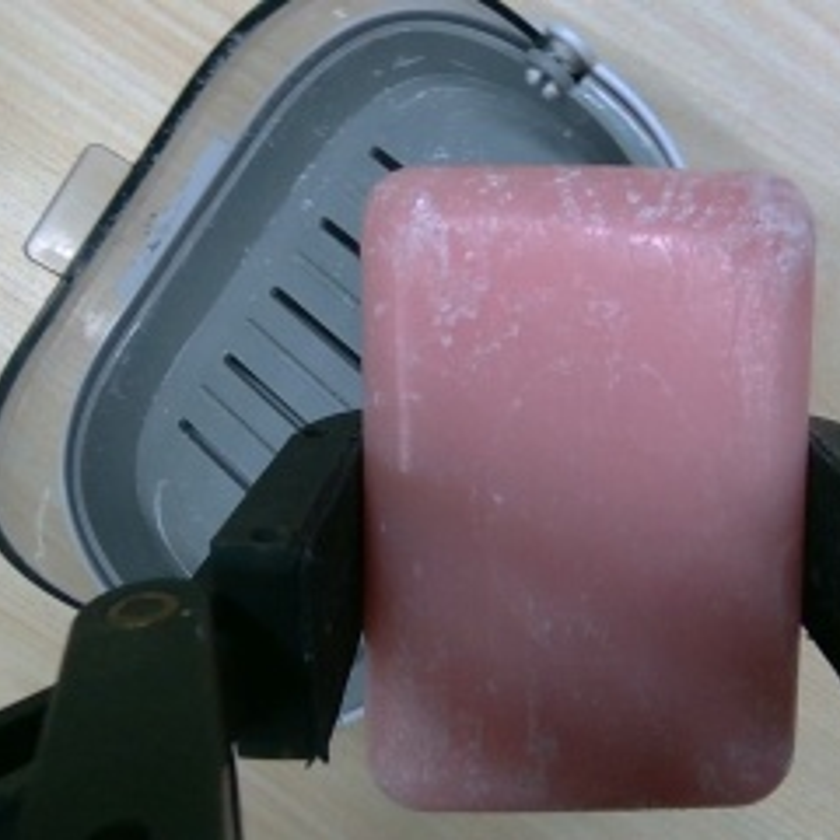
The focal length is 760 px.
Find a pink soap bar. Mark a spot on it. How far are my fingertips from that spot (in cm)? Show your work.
Where the fingertips would meet: pixel (569, 463), depth ≈ 11.2 cm
Pink soap bar: pixel (586, 299), depth ≈ 7.6 cm
Forward = object depth - fingertip depth = 7.6 - 11.2 = -3.6 cm
Right of the fingertips ≈ -0.1 cm
Down from the fingertips ≈ -1.8 cm
Straight-line distance = sqrt(forward^2 + right^2 + down^2) = sqrt((-3.6)^2 + (-0.1)^2 + (-1.8)^2) = 4.0 cm
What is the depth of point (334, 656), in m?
0.077
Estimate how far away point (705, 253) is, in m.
0.075
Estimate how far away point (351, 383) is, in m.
0.147
